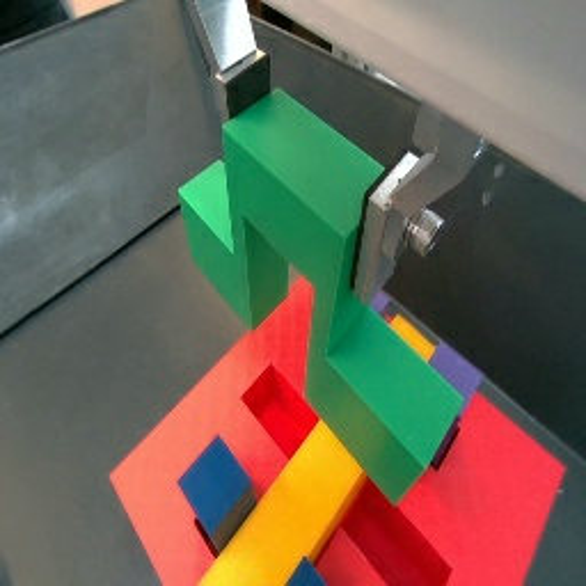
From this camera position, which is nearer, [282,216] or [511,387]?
[282,216]

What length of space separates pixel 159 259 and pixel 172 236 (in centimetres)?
3.2

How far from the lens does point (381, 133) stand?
1.172ft

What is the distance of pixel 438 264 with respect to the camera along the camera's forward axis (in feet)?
1.14

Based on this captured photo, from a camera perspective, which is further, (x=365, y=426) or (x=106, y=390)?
(x=106, y=390)

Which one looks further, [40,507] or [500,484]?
[40,507]

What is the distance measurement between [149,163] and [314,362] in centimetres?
38.3

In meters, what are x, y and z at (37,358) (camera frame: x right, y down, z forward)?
(-0.261, 0.052, 0.371)

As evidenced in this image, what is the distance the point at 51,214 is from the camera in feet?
1.34

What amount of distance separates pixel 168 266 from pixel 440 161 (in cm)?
38.3

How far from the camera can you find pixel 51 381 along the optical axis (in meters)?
0.36

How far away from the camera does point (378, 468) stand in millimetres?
165

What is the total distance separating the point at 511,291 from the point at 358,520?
0.636ft

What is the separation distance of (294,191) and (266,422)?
228 mm

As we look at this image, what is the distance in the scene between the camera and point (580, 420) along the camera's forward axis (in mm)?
295

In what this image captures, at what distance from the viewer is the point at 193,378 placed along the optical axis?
354 millimetres

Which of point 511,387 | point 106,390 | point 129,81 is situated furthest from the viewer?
point 129,81

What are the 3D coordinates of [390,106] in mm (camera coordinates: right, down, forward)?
(100, -134, 342)

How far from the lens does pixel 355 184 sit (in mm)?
126

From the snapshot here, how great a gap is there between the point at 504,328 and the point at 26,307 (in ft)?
1.61

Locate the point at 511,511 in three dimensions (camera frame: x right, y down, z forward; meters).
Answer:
(0.149, 0.109, 0.235)

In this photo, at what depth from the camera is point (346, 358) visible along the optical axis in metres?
0.16

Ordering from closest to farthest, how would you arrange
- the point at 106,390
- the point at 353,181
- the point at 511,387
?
1. the point at 353,181
2. the point at 511,387
3. the point at 106,390
